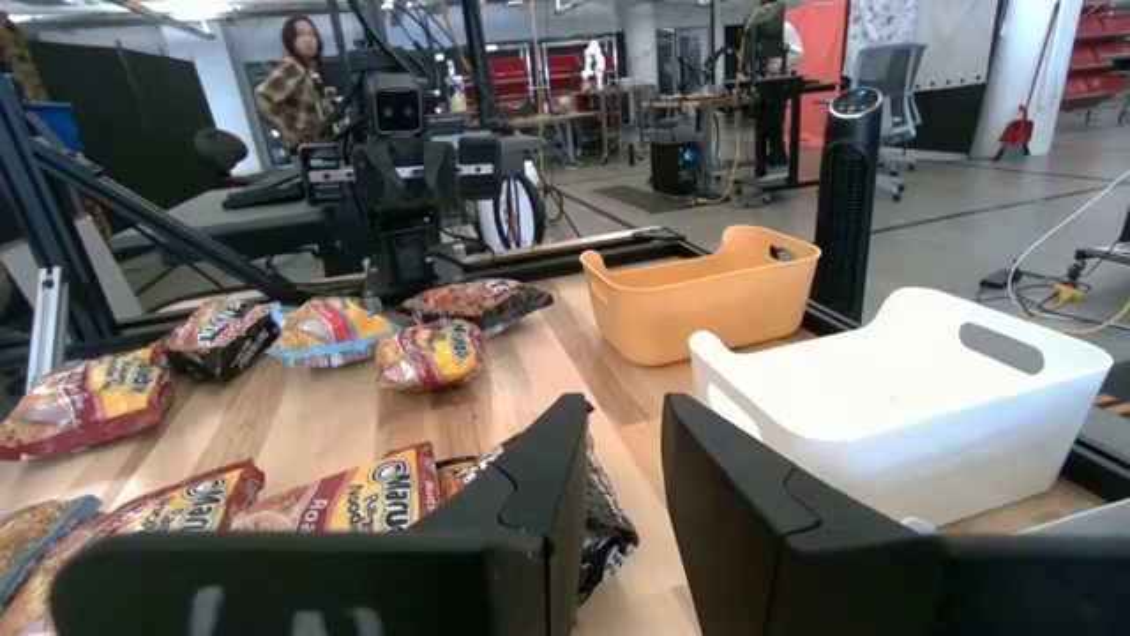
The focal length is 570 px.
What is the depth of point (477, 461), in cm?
37.6
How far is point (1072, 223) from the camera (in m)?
3.214
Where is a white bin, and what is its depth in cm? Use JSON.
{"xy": [931, 430], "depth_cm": 27.8}
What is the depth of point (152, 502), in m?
0.346
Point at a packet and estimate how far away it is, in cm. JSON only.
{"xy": [331, 334], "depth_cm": 58.6}
